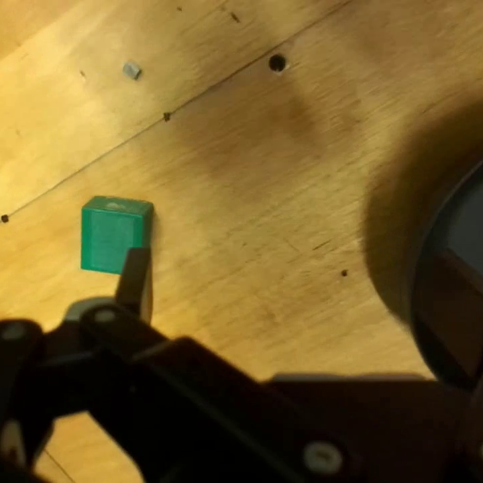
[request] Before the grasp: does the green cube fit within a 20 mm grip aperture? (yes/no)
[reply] No
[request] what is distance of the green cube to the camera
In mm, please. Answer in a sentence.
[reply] It's about 268 mm away.
